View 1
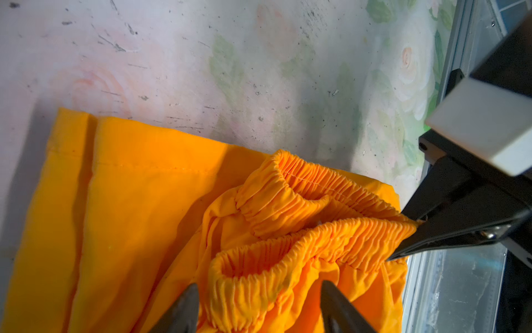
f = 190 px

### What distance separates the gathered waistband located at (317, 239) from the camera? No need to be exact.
about 116 mm

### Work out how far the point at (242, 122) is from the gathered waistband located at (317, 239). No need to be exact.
about 103 mm

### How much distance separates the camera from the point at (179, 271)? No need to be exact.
about 111 mm

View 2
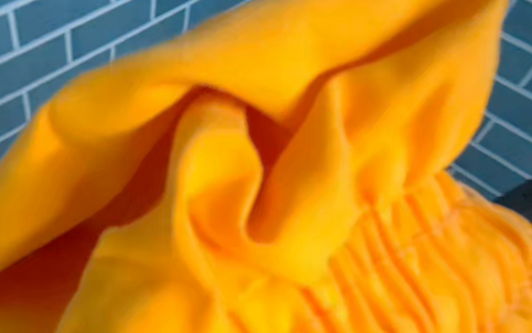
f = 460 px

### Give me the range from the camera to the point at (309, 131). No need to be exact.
about 68 mm

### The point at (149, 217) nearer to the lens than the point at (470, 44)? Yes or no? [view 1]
yes

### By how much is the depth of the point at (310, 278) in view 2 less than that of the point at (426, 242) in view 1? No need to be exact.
70 mm

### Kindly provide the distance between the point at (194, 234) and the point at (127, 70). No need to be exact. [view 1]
about 107 mm

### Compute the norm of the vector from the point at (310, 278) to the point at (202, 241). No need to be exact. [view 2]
about 16 mm

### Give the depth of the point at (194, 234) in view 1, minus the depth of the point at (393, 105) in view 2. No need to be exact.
50 mm

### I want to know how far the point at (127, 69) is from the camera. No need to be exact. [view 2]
about 63 mm

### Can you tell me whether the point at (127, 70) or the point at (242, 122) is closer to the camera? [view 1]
the point at (127, 70)

